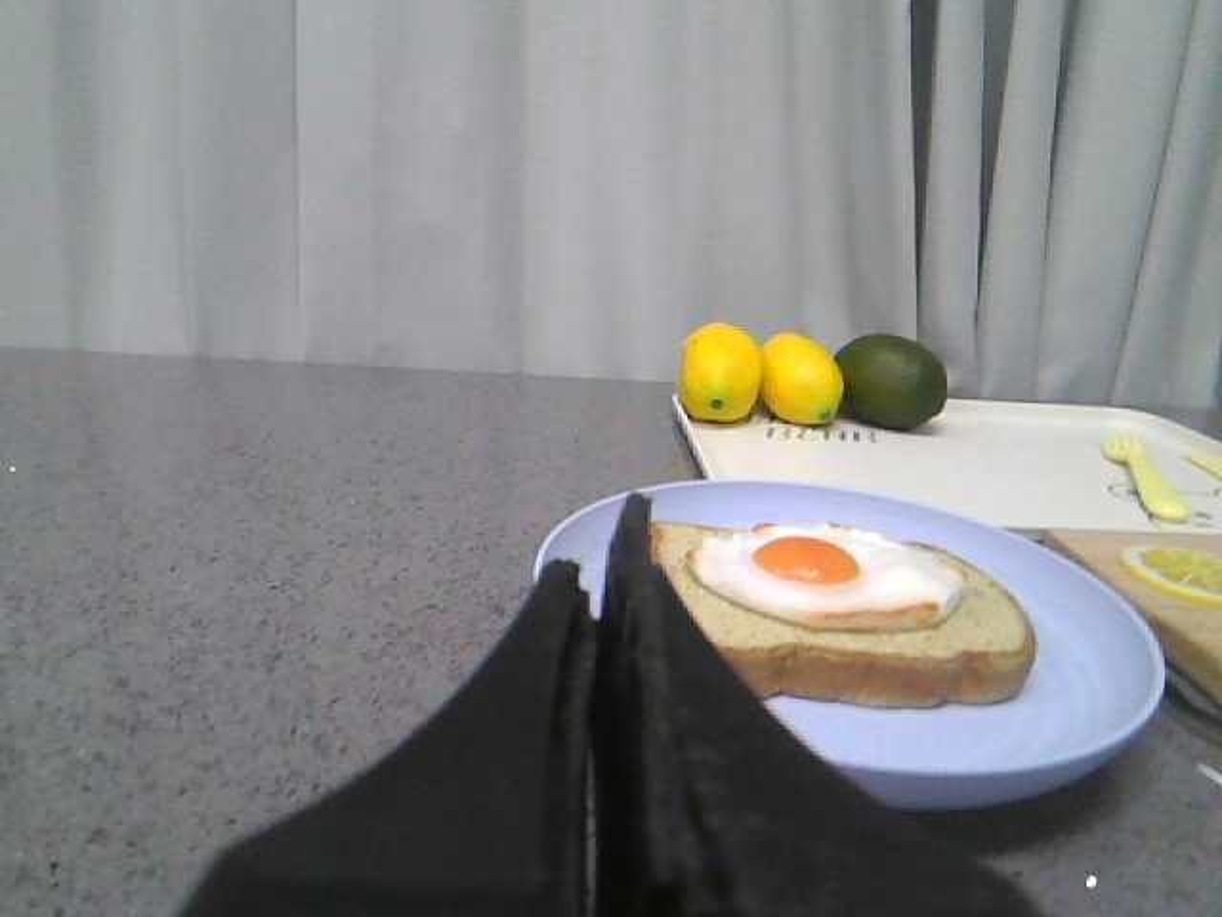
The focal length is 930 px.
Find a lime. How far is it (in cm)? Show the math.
Pixel: (892, 373)
Edge pixels: (890, 335), (890, 428)
Apparent size = 428 - 335 = 93 px
True size ≈ 6.8 cm
Depth = focal length * true size / apparent size = 930 * 6.8 / 93 = 68.0 cm
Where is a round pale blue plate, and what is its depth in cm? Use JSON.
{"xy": [1089, 629], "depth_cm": 36.1}
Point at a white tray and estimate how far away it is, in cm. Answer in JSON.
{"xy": [999, 463], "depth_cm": 62.7}
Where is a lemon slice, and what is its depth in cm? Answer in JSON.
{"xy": [1190, 574], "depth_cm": 41.7}
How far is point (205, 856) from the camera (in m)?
0.25
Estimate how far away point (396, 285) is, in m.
0.78
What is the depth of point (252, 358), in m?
0.79
